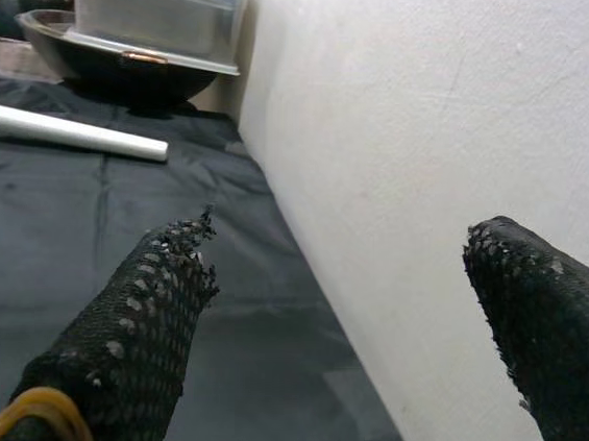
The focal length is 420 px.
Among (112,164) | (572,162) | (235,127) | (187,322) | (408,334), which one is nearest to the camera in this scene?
(187,322)

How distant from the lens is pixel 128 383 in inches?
2.49

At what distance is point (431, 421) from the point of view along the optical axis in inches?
12.06

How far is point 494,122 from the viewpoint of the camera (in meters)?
0.284

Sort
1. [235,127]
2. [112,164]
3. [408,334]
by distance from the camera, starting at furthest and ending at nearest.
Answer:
[235,127] > [112,164] > [408,334]

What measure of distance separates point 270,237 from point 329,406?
233 mm

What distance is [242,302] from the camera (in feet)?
1.267

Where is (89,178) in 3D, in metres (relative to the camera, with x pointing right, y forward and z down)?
(-0.249, 0.515, -0.051)

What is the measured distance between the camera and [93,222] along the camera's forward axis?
1.426ft

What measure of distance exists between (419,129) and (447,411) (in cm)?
21.5

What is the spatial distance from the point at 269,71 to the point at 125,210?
0.337 metres

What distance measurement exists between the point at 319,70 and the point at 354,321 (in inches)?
12.11

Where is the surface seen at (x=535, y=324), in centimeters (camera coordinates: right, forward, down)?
(4.3, 7.5, 1.9)

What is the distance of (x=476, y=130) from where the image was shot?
0.974ft

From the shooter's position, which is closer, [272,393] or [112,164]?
[272,393]

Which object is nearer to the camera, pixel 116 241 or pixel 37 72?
pixel 116 241

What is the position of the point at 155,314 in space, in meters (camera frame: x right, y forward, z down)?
(-0.023, 0.071, 0.016)

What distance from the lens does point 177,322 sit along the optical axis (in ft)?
0.257

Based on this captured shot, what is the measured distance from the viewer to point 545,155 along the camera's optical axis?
25.0 cm

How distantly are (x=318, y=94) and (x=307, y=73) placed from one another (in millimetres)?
52

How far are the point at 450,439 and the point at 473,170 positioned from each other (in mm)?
186

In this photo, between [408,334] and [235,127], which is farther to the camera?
[235,127]

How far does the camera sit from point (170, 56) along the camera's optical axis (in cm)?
74.2
